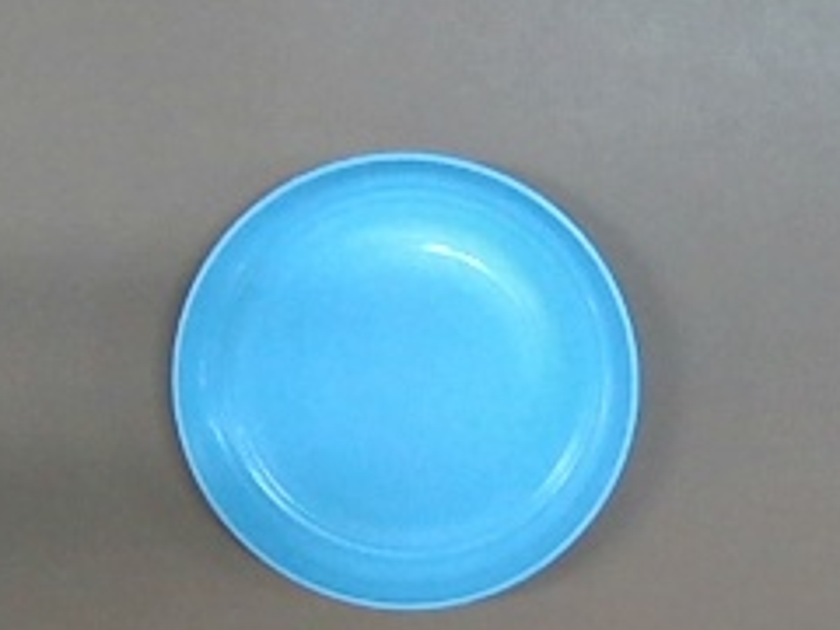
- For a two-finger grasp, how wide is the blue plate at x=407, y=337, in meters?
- ~0.20 m
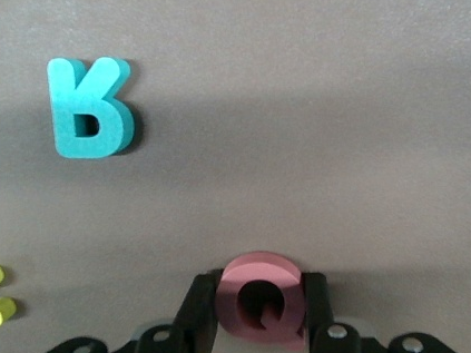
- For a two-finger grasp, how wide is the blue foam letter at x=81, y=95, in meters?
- ~0.02 m
